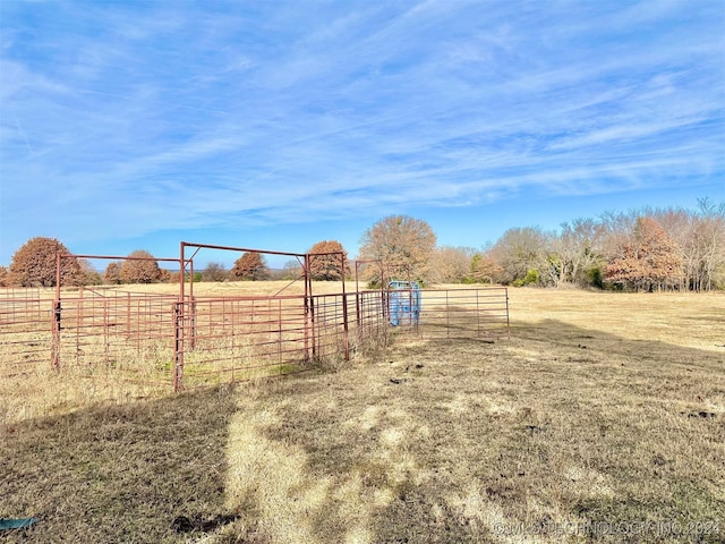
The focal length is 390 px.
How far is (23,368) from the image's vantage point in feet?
23.7

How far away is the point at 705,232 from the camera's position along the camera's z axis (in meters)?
33.5

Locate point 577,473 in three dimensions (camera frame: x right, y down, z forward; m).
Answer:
(1.90, 1.78, 3.49)

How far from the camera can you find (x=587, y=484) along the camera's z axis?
3311 millimetres

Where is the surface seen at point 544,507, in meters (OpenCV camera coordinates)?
(1.38, 1.79, 3.00)

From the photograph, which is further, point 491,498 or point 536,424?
point 536,424

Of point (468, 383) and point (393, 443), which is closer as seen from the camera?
point (393, 443)

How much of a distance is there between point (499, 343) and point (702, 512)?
7464 mm

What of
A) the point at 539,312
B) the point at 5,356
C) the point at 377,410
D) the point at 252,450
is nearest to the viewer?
the point at 252,450

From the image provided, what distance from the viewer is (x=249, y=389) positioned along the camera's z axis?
599 centimetres

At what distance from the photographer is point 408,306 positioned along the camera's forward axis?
1343cm

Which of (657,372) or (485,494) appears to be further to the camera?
(657,372)

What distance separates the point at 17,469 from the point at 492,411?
502cm

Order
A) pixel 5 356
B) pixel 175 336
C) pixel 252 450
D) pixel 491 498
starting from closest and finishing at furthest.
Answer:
pixel 491 498 → pixel 252 450 → pixel 175 336 → pixel 5 356

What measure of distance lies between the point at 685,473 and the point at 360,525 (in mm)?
2944

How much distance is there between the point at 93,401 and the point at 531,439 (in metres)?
5.54

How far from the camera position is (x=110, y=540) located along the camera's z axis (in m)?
2.67

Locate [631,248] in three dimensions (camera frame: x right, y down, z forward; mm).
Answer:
(24625, -2126, 36094)

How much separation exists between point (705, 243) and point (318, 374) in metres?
40.3

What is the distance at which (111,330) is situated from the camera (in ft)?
42.9

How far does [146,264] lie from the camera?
3375 centimetres

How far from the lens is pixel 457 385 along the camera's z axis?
6.26 metres

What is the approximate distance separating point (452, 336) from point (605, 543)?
9.42 meters
